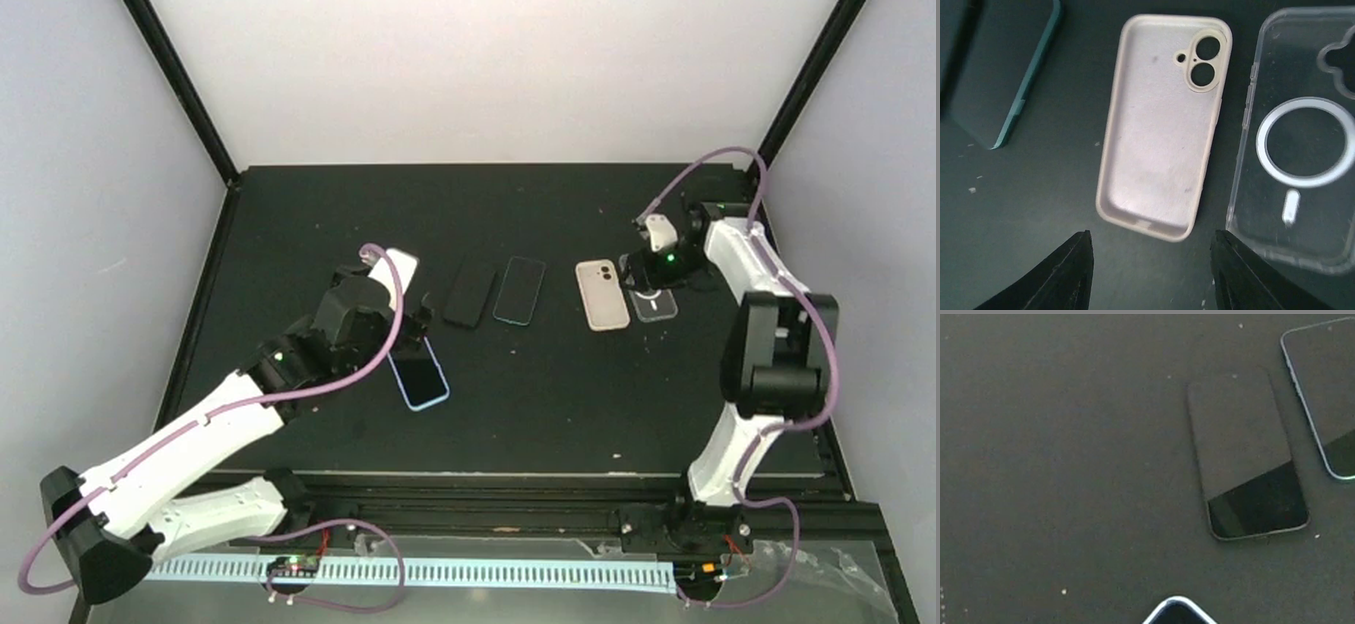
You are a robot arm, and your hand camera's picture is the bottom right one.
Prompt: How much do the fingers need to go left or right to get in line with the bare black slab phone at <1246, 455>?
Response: Probably 0.090 metres to the right.

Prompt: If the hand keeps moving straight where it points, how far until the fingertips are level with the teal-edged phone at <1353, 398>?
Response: Looks like 0.281 metres.

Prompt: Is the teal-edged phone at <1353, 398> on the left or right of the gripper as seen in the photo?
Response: That's right.

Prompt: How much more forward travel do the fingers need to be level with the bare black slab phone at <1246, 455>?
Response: Roughly 0.256 metres ahead of the tips.

